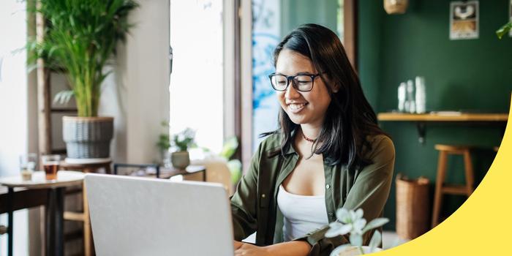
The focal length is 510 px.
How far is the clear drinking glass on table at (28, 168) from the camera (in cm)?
257.6
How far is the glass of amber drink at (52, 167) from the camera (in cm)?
259.8
